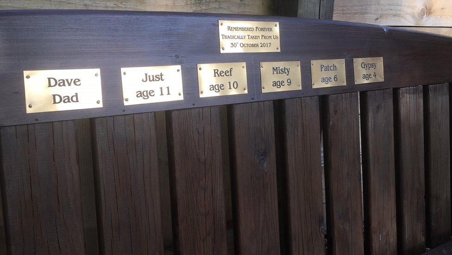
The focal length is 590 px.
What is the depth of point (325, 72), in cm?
99.3
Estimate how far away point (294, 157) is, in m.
0.970
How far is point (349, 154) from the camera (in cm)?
102.8
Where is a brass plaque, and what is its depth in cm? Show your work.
Position in the image: (62, 90)
Edge pixels: (25, 92), (101, 88)
Size in pixels = sqrt((101 - 25)**2 + (92 - 88)**2) = 76 px
Actual size ~ 10.1 cm
Depth = focal length * actual size / size in pixels = 590 * 10.1 / 76 = 78.4 cm
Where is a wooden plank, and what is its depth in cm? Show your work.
Position in the image: (437, 164)
Edge pixels: (436, 85), (437, 245)
Size in pixels = sqrt((437 - 436)**2 + (245 - 85)**2) = 160 px
Actual size ~ 31.1 cm
Depth = focal length * actual size / size in pixels = 590 * 31.1 / 160 = 114.7 cm
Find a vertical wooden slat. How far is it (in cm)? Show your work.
Position in the image: (379, 171)
Edge pixels: (376, 90), (380, 253)
Size in pixels = sqrt((380 - 376)**2 + (253 - 90)**2) = 163 px
Actual size ~ 29.2 cm
Depth = focal length * actual size / size in pixels = 590 * 29.2 / 163 = 105.7 cm
